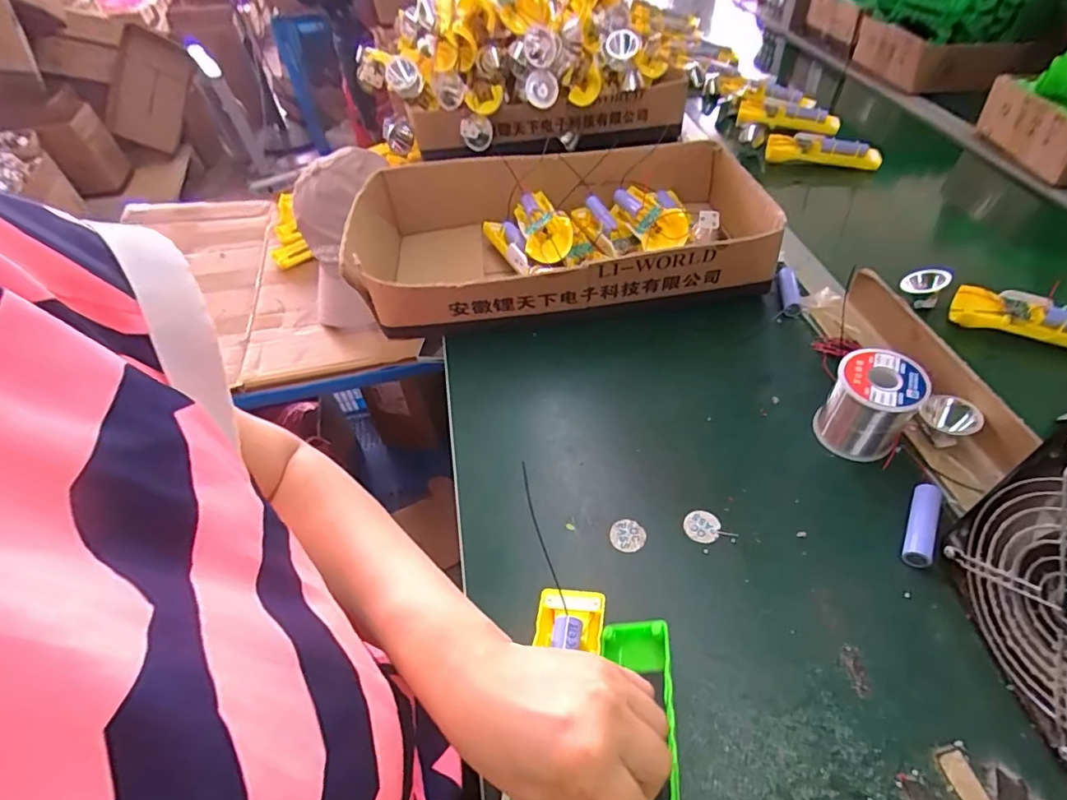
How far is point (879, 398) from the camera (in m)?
0.40
